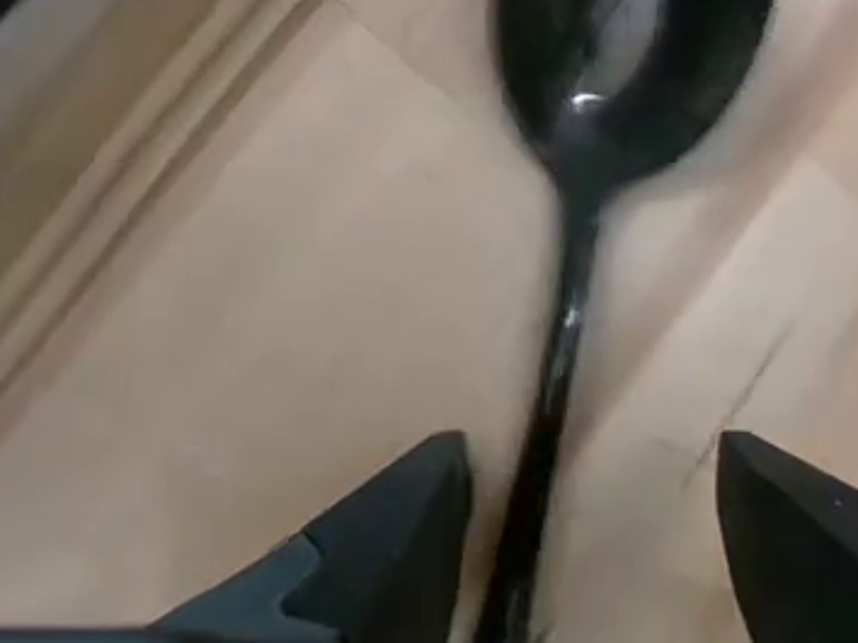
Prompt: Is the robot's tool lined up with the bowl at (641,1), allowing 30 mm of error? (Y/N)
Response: N

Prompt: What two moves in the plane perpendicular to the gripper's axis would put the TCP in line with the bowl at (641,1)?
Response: right: 5 mm, then up: 61 mm

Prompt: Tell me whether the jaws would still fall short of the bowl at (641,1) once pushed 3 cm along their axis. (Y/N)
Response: N

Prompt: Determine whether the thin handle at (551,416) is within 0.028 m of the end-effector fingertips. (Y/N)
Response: Y

